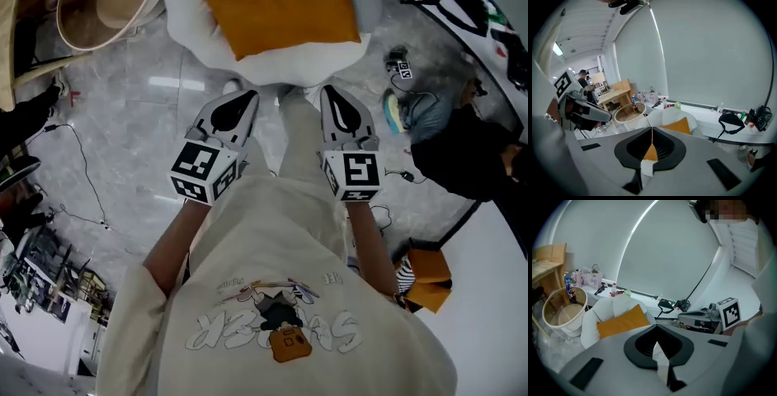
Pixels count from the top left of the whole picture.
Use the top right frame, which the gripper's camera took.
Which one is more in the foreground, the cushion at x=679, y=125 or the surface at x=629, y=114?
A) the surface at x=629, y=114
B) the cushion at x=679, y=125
B
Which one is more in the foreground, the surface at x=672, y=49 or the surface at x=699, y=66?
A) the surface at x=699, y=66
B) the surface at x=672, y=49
A
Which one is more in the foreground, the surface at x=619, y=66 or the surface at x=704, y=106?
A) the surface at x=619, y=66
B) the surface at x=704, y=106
B
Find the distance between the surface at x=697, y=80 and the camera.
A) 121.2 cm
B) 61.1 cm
B
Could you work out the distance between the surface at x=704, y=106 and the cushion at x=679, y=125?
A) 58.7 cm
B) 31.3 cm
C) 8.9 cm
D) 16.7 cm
A
